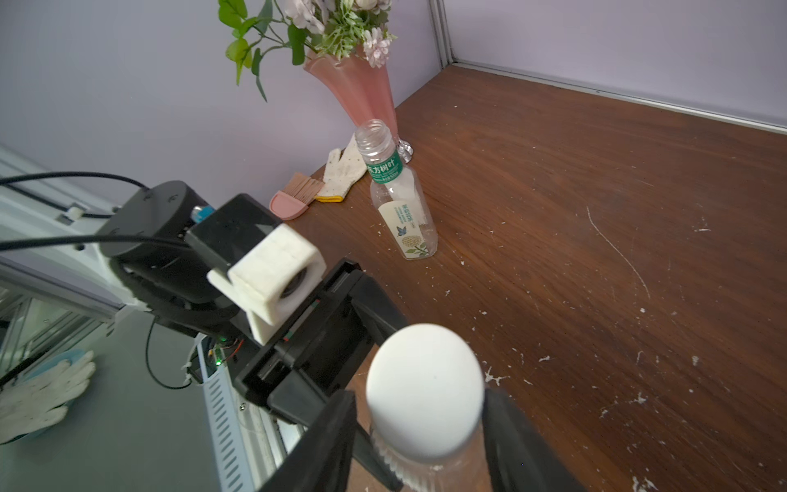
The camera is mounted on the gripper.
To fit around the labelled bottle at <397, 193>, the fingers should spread 66 mm.
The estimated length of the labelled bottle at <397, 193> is 198 mm.
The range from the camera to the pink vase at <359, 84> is 429 mm.
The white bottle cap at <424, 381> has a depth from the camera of 83 mm.
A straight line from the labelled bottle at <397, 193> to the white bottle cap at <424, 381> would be 279 mm long.
